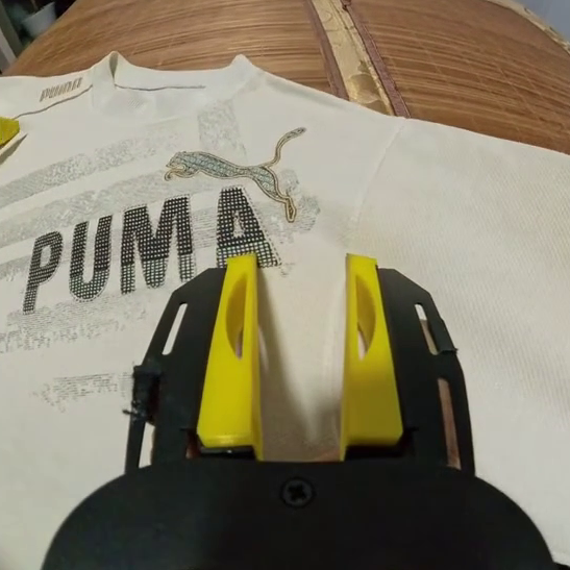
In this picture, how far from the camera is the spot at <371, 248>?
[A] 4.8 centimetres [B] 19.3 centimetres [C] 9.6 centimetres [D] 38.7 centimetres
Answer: B
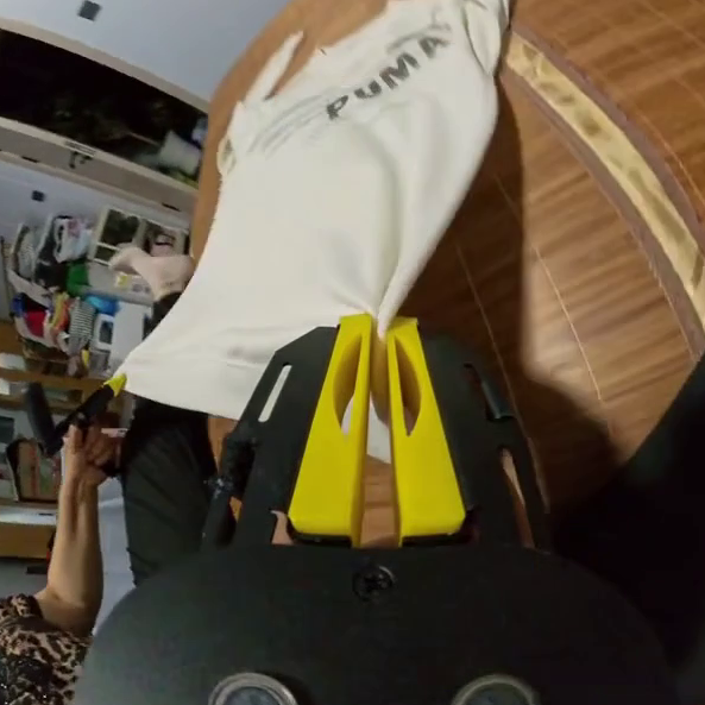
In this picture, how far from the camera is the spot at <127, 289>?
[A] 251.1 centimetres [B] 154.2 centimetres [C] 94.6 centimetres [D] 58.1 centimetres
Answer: A
